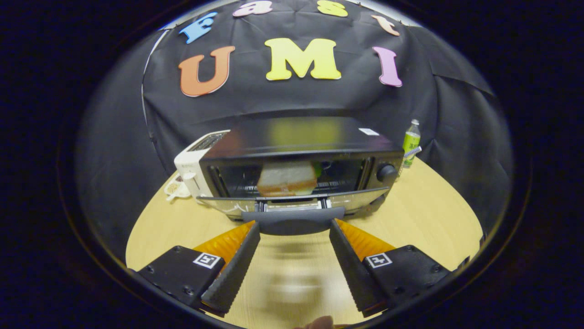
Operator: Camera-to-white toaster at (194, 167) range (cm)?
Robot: 25.1 centimeters
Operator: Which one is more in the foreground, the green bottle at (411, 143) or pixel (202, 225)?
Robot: pixel (202, 225)
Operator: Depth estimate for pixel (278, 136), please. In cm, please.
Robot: 23.6 centimeters
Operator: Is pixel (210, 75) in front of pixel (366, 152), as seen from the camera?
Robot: no
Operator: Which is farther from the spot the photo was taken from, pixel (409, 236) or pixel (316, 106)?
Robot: pixel (316, 106)
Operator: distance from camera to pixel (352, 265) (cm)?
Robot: 7.3 centimeters
